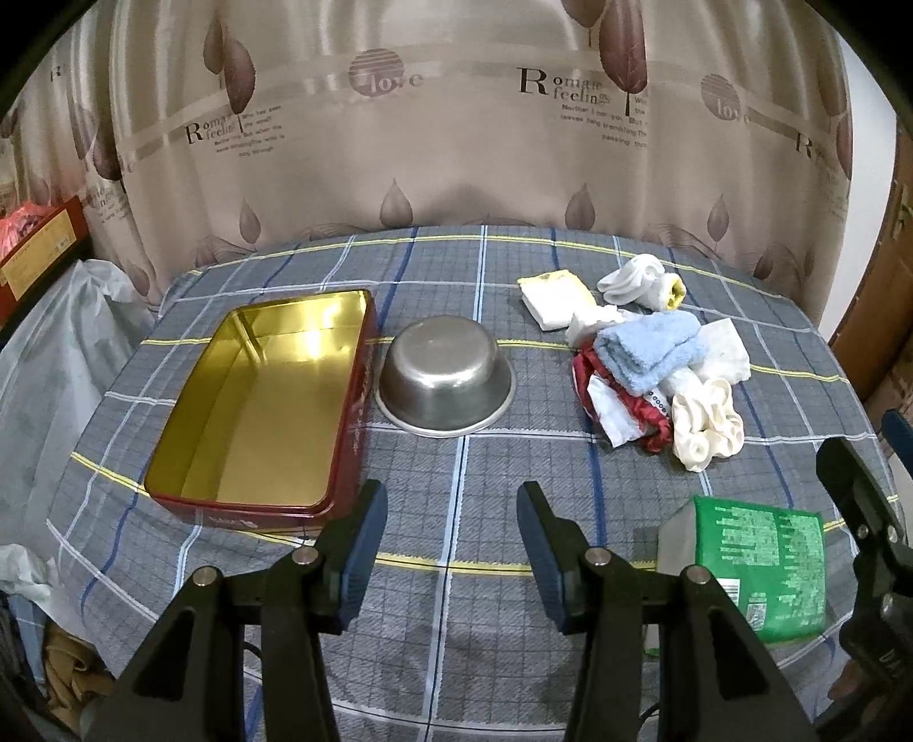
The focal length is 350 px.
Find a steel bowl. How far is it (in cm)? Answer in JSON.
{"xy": [445, 379], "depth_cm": 26.9}
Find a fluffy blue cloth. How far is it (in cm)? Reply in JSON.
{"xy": [642, 351], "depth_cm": 24.9}
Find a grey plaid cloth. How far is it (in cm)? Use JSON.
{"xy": [451, 650], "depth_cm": 17.1}
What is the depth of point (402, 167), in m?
0.433
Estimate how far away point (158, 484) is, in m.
0.208
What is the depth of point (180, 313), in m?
0.443
